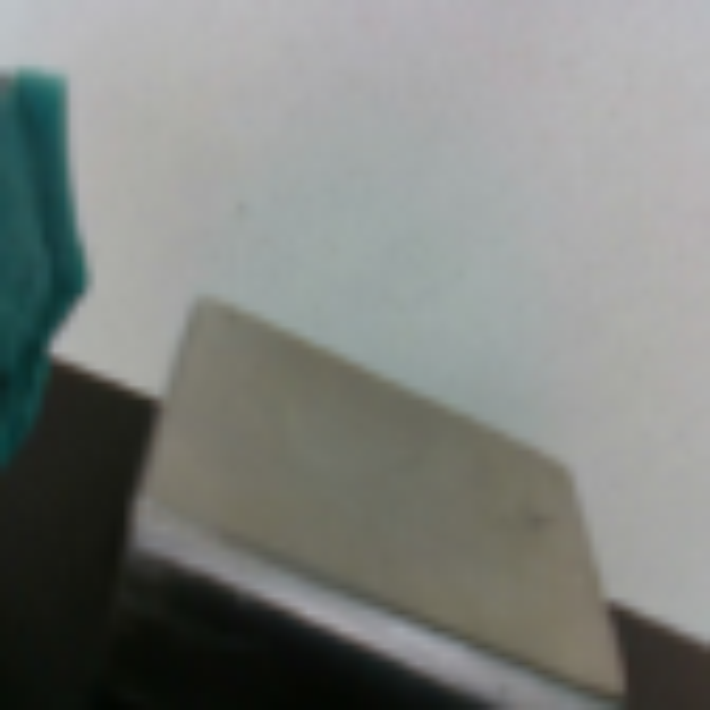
**What's the depth of the spot at x=342, y=342 in this frame in metres?**
0.40

**What's the depth of the spot at x=240, y=283 in this frame in metres?**
0.40

**I'm wondering how far the spot at x=342, y=342 is from the spot at x=240, y=283. Answer in metres.**
0.07

